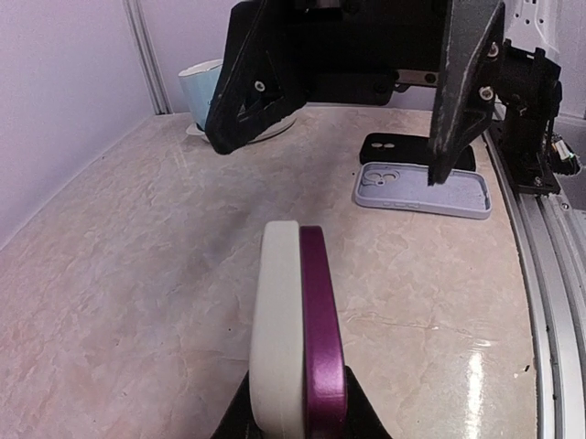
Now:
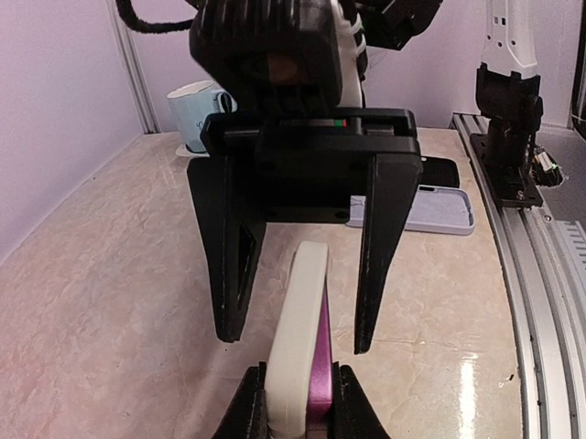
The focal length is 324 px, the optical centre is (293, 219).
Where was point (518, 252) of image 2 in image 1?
[535, 239]
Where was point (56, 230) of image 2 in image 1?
[63, 208]
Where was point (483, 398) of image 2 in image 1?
[497, 389]
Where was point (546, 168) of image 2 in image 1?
[563, 157]
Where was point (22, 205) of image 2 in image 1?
[30, 184]
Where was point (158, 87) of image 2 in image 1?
[170, 67]
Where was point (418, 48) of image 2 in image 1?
hidden
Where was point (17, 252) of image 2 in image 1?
[24, 231]
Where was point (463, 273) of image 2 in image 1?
[479, 258]
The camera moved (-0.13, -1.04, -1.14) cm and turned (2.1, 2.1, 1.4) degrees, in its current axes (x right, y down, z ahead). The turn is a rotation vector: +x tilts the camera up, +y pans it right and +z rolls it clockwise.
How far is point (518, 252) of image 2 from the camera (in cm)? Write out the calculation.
Match in image 1: (535, 239)
Lens distortion: too large to triangulate
Depth by eye ≈ 28.1 cm
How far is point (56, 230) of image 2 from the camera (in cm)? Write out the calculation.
Match in image 1: (63, 208)
Lens distortion: too large to triangulate
Depth by eye ≈ 44.1 cm
